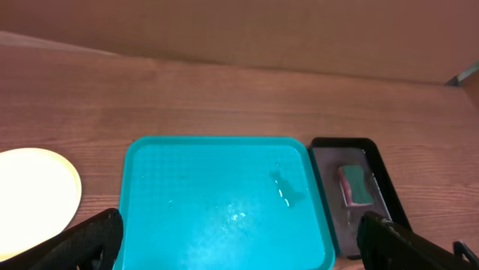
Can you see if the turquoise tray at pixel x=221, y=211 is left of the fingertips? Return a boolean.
true
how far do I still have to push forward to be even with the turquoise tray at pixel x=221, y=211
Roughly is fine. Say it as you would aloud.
twelve inches
